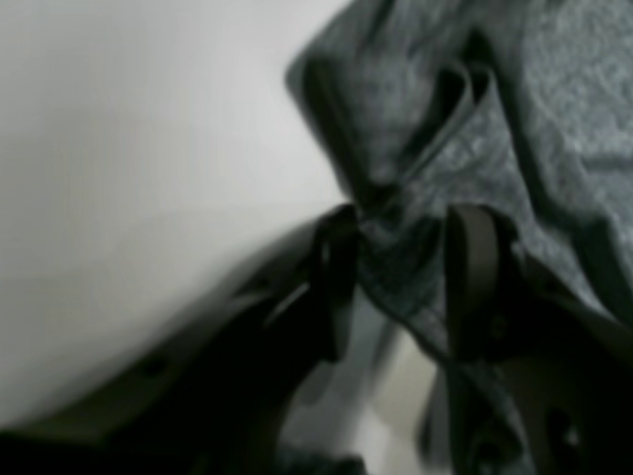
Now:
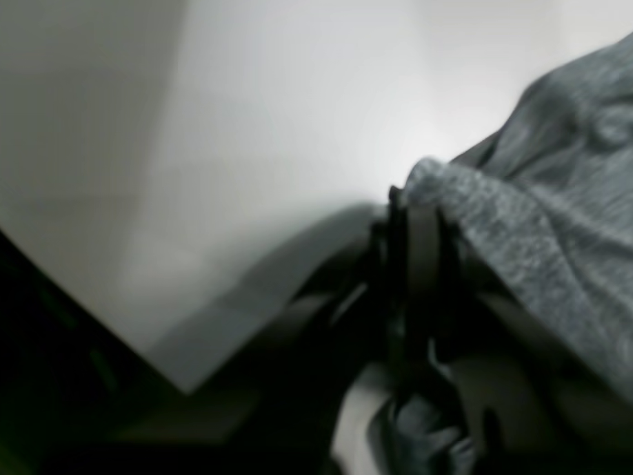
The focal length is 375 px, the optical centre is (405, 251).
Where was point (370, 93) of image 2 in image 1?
out of view
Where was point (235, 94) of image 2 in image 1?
out of view
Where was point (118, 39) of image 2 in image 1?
out of view
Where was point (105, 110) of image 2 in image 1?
out of view
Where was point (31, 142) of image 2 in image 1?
out of view
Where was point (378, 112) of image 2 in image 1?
out of view
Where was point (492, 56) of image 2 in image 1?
out of view
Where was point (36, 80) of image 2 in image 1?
out of view
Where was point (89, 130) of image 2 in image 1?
out of view
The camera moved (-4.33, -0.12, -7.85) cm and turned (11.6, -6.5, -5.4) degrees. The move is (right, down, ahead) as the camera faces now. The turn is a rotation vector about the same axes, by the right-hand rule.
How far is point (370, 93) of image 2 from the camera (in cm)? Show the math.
Same point in image 1: out of view, so can't triangulate
Depth: about 19.0 cm
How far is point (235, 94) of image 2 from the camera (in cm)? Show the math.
Same point in image 1: out of view, so can't triangulate
Depth: about 16.5 cm
